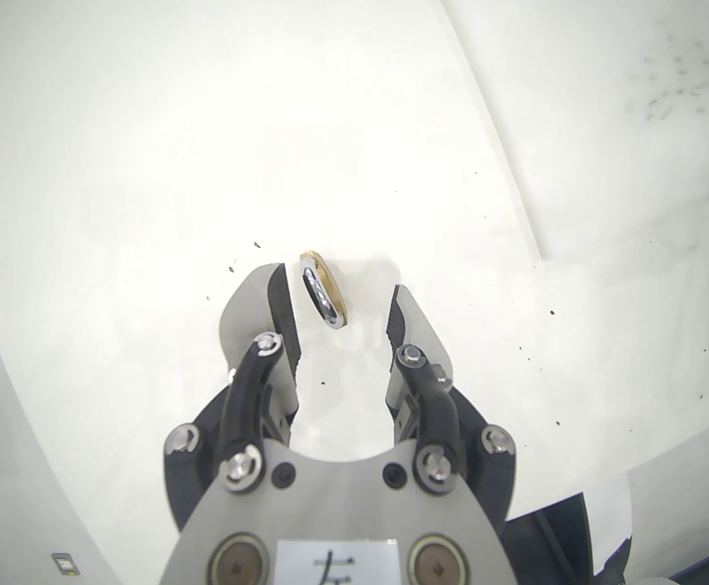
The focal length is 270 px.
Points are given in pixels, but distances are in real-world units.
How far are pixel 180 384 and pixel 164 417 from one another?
3.1 centimetres

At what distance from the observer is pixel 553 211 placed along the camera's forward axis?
6.64 inches

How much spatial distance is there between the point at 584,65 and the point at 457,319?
19.0 centimetres

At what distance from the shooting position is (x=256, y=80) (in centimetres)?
16.1

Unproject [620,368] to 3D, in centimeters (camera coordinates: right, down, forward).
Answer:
(20.5, 5.5, 18.3)

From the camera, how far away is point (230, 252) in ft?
0.57

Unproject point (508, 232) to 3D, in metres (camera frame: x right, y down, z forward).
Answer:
(0.107, -0.040, 0.171)

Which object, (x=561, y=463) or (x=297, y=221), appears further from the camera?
(x=561, y=463)

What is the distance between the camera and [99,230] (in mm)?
171

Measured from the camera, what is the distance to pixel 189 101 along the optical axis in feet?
0.53

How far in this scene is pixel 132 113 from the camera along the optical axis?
163 mm

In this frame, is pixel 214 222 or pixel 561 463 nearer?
pixel 214 222

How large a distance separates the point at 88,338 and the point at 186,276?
3.50 inches

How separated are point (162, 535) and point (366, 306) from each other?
0.828 ft

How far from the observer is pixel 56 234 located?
171 millimetres

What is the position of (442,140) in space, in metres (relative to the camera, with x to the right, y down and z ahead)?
(0.062, -0.097, 0.165)

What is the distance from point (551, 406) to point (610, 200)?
15.0 centimetres

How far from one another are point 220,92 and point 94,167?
9.9 centimetres

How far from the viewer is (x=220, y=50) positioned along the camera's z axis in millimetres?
158

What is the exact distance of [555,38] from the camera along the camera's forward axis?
0.15 meters
